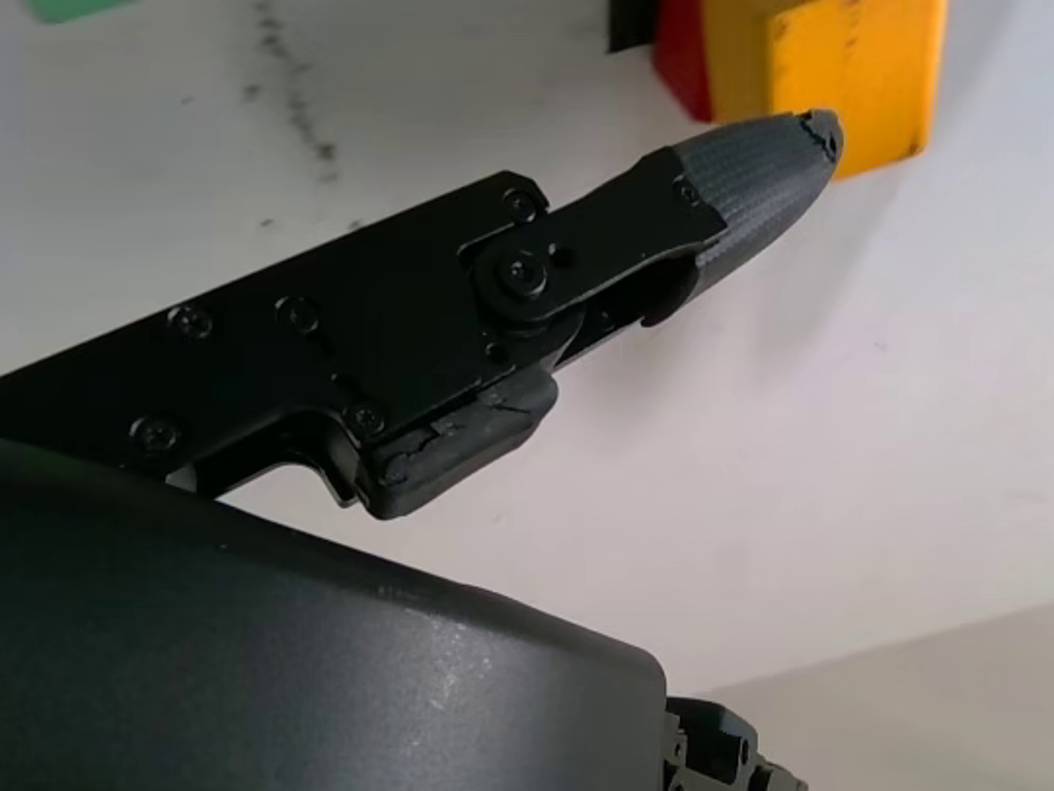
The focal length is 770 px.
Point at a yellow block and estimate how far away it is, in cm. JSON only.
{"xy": [862, 59], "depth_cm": 18.2}
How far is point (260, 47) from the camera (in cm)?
23.4
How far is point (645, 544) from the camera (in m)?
0.491
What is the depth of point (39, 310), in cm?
28.2
